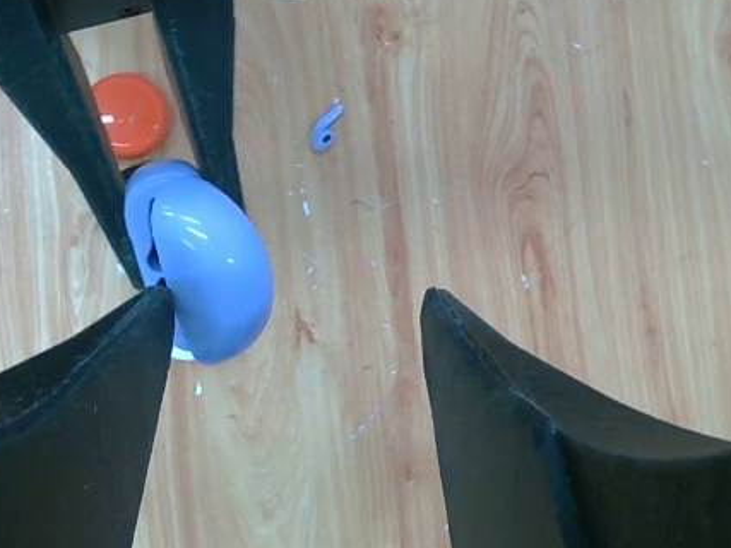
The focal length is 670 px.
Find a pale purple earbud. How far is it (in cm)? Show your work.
Pixel: (196, 240)
Endpoints: (163, 161), (240, 352)
Span in pixels = √((240 − 163)² + (352 − 161)²) = 206 px
Physical span ≈ 4.9 cm
Distance = focal length × physical span ÷ span in pixels = 670 × 4.9 ÷ 206 = 15.9 cm
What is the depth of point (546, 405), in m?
0.084
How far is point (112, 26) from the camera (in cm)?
39.4
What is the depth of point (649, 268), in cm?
45.6
